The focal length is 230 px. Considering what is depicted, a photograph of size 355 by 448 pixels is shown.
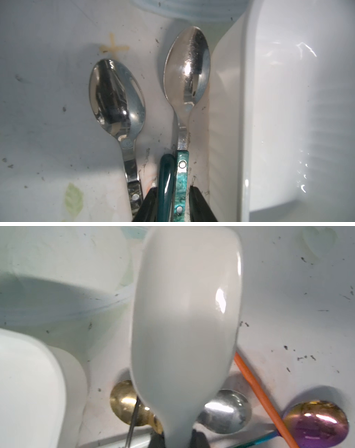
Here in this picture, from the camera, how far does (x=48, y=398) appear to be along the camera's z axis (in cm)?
24.7

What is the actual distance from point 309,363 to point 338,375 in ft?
0.092

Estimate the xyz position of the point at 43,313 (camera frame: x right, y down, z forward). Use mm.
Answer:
(-151, -25, 255)

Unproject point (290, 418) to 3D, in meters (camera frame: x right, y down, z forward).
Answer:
(0.103, 0.068, 0.226)

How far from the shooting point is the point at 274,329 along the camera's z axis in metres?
0.241

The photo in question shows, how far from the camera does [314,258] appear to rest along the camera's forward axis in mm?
243

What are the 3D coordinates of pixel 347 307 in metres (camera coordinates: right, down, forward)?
(0.172, -0.029, 0.238)

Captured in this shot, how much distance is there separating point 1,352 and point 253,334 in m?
0.271

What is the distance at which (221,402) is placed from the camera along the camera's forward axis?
0.233 m

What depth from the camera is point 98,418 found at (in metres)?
0.243

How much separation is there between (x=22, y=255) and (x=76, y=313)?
0.098m

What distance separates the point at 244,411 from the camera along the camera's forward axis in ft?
0.769

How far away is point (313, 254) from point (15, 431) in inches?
13.94

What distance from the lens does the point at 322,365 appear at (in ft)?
0.777

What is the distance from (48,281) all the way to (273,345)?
0.833 feet

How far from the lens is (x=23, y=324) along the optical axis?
0.838 ft

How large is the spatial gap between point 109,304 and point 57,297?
0.061 m

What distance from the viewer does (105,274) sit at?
25.4cm
